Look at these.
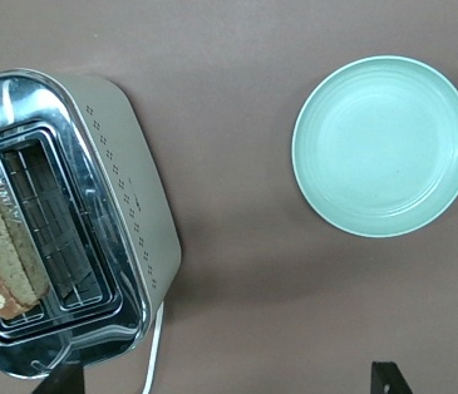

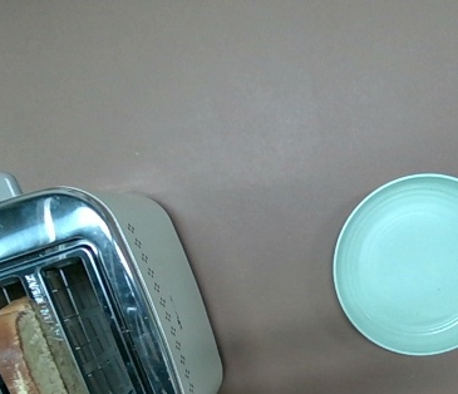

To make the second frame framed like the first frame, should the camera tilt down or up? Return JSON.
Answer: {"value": "down"}
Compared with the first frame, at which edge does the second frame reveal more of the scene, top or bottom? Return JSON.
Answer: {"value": "top"}
